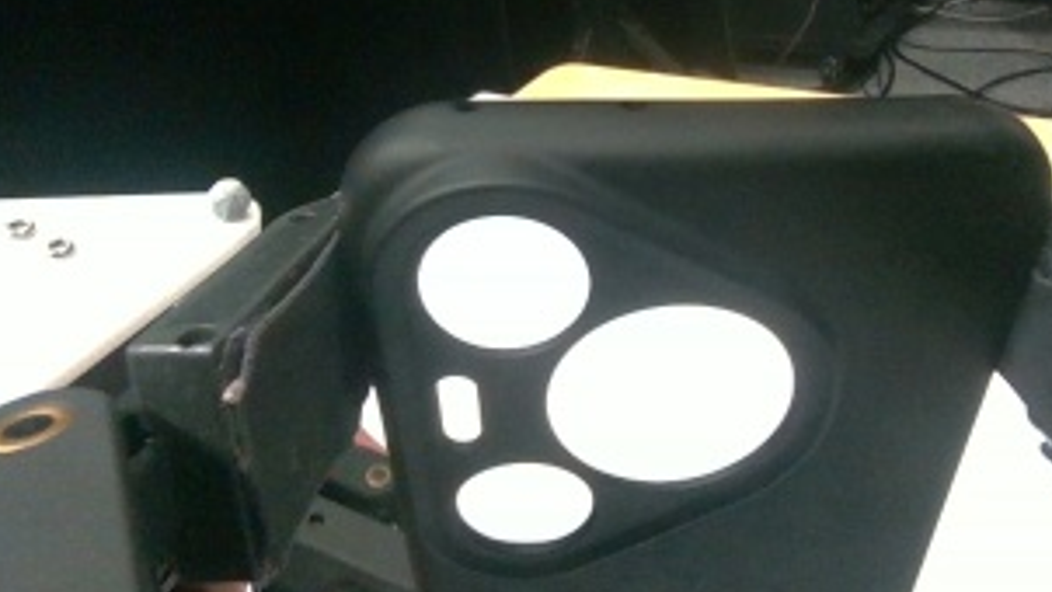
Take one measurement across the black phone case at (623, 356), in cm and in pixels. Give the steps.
Physical size ≈ 7.1 cm
Edges: (375, 358), (1002, 353)
Apparent size = sqrt((1002 - 375)^2 + (358 - 353)^2) = 627 px
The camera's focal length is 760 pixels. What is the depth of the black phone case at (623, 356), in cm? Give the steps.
Distance = focal length * physical size / apparent size = 760 * 7.1 / 627 = 8.6 cm
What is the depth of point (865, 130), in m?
0.077
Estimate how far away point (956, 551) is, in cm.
25.2
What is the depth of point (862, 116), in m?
0.078
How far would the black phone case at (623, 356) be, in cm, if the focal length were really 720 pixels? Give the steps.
Distance = focal length * physical size / apparent size = 720 * 7.1 / 627 = 8.2 cm
